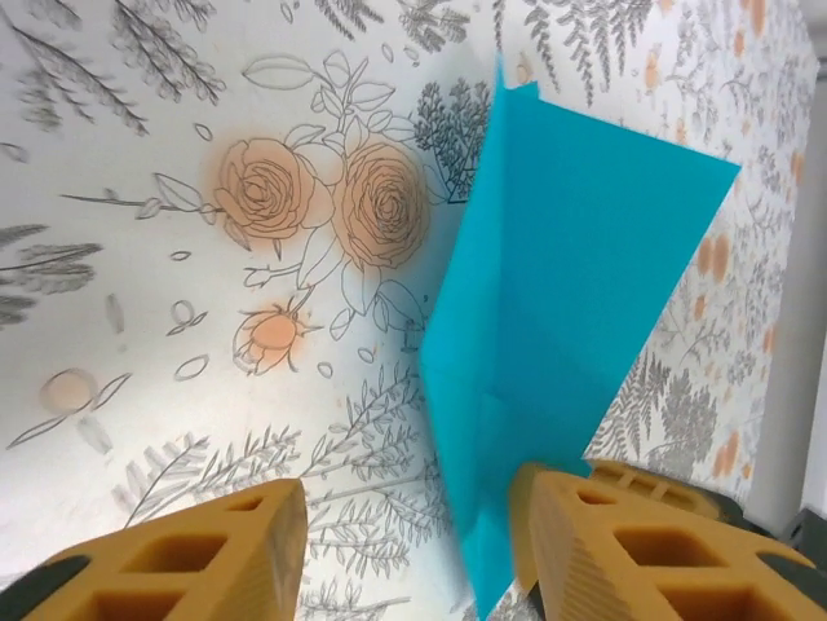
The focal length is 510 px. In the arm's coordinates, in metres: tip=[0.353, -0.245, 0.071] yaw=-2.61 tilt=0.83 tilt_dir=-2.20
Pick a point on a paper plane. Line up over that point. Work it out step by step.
Paper plane: pixel (569, 298)
Where the gripper would land: (255, 419)
Gap right in the image ≈ 0.081 m
Gap up in the image ≈ 0.028 m
Image right, in the arm's axes = (cos(yaw), sin(yaw)) = (cos(-2.61), sin(-2.61)) = (-0.862, -0.507)
Image up, in the arm's axes = (-sin(yaw), cos(yaw)) = (0.507, -0.862)
Move = gap right × image right + gap up × image up = 0.081 × (-0.862, -0.507) + 0.028 × (0.507, -0.862) = (-0.056, -0.065) m
New position = tip + move = (0.353, -0.245) + (-0.056, -0.065) = (0.297, -0.310) m
Distance to move = √((-0.056)² + (-0.065)²) = 0.086 m
Lined up before moving (within 0.02 m)? 0.086 ≥ 0.02, so no
